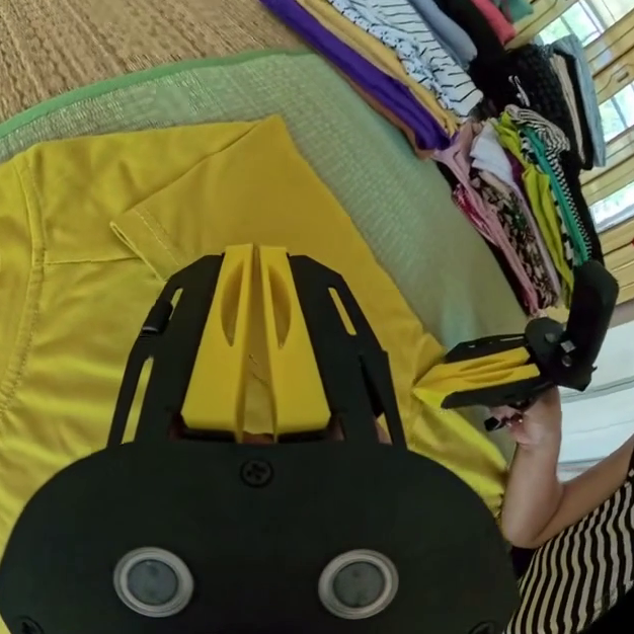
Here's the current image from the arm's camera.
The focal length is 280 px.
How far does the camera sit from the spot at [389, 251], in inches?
13 inches
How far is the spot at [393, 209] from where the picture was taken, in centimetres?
37 centimetres
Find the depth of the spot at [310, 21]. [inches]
12 inches
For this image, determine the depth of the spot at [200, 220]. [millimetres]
193 millimetres
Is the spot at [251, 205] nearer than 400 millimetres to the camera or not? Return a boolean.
true
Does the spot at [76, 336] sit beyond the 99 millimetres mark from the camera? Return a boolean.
true
